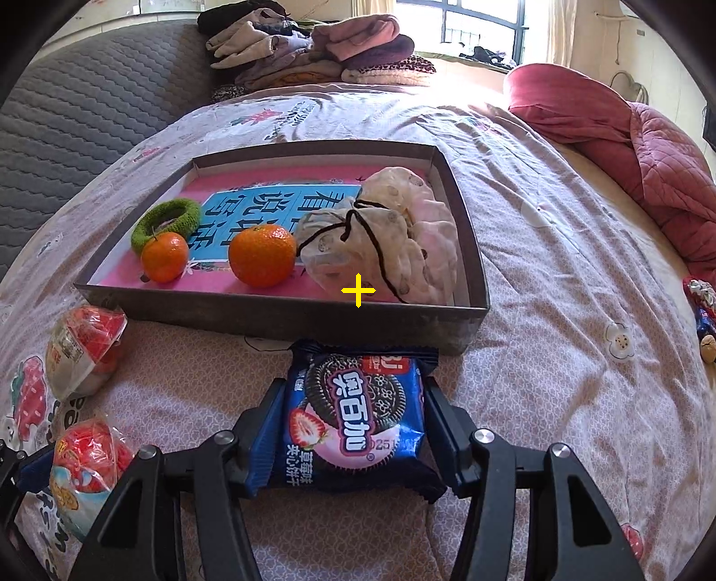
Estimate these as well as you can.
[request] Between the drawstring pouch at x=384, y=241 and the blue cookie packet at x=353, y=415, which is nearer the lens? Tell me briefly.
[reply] The blue cookie packet.
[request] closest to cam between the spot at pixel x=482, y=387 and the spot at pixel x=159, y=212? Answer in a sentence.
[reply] I'd say the spot at pixel x=482, y=387.
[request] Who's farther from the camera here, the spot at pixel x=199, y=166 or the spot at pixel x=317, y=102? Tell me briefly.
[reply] Probably the spot at pixel x=317, y=102.
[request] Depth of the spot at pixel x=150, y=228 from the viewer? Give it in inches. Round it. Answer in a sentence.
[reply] I'd estimate 8 inches.
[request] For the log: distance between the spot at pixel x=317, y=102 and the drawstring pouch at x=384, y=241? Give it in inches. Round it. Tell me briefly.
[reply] Looks like 23 inches.
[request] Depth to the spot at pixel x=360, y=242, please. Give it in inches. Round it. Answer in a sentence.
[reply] The camera is 5 inches from the spot at pixel x=360, y=242.
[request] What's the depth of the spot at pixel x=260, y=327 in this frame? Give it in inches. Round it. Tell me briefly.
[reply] Close to 5 inches.
